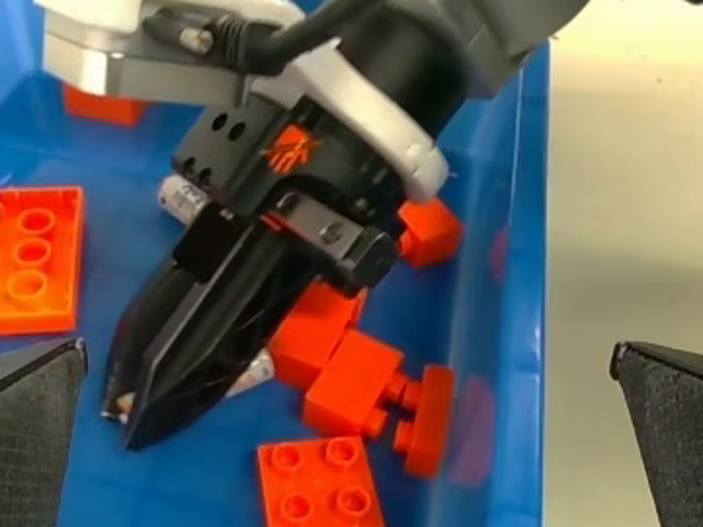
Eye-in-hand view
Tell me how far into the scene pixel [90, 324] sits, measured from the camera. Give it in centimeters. 23.8 centimeters
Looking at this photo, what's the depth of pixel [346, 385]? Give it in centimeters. 21.7 centimeters
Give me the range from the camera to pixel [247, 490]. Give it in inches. 8.1 inches
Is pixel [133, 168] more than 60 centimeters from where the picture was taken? no
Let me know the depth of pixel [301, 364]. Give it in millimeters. 222 millimeters
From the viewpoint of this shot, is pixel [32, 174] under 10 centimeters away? no
